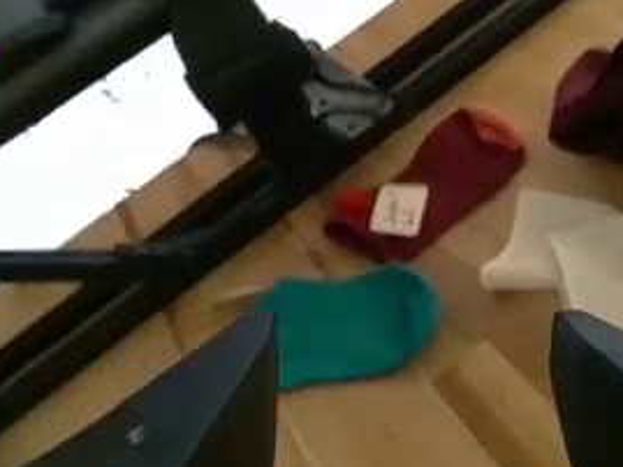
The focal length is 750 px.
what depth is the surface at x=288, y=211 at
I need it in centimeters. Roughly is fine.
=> Its depth is about 63 centimeters.
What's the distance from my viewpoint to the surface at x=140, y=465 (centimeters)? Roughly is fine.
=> It's 6 centimeters away.
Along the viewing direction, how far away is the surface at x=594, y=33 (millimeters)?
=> Close to 601 millimeters.
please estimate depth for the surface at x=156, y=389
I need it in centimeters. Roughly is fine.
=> About 8 centimeters from the camera.
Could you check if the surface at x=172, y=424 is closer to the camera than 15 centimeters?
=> Yes.
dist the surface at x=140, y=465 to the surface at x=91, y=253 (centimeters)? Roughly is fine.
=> Straight line: 55 centimeters.
